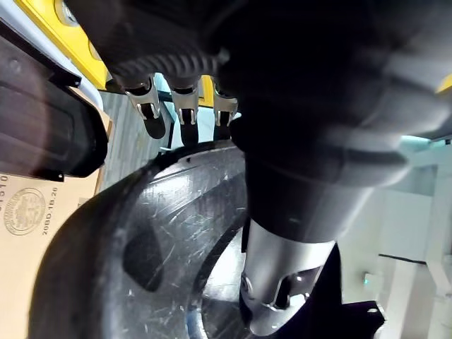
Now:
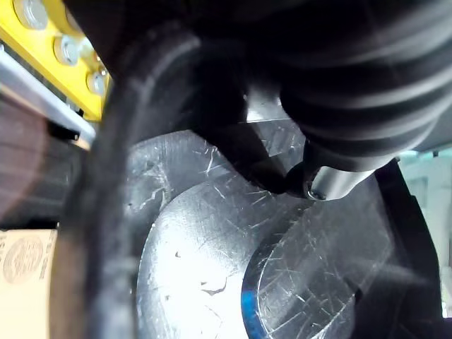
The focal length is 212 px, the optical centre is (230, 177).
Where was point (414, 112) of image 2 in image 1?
moved
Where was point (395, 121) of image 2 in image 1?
moved
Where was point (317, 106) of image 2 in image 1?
on the gripper
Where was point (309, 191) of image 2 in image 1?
on the gripper
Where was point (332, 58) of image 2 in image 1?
on the gripper
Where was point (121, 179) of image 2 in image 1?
on the gripper
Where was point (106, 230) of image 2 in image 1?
on the gripper
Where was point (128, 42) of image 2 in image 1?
on the gripper
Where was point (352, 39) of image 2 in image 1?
on the gripper
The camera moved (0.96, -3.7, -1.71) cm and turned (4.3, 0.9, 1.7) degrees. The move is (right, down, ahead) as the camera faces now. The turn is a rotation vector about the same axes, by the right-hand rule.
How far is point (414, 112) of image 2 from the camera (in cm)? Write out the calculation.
In image 1: it moved, so can't triangulate
Estimated depth ≈ 4.4 cm
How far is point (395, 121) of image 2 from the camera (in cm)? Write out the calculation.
In image 1: it moved, so can't triangulate
Estimated depth ≈ 4.6 cm
